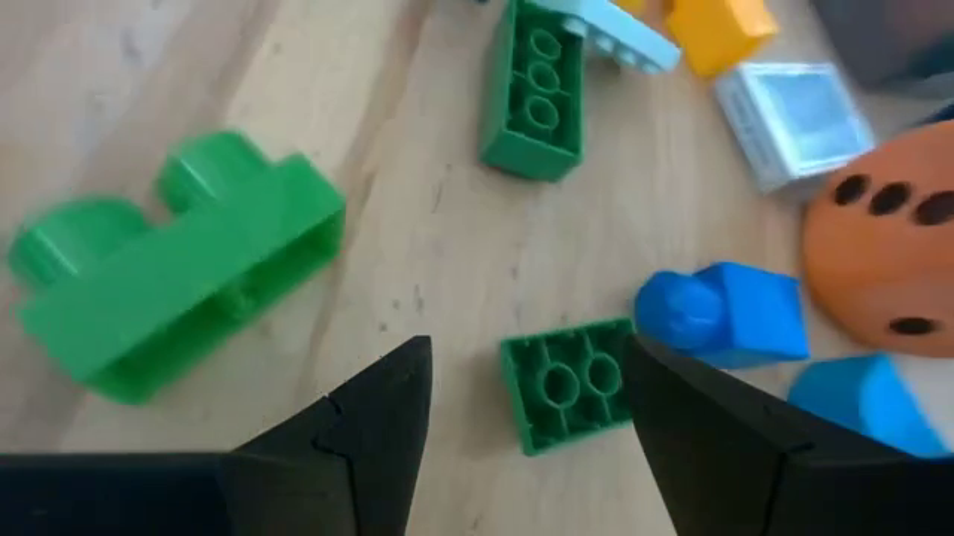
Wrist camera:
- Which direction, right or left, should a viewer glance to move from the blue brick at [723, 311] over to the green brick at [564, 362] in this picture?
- left
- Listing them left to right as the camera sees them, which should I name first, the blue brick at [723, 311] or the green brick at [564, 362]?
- the green brick
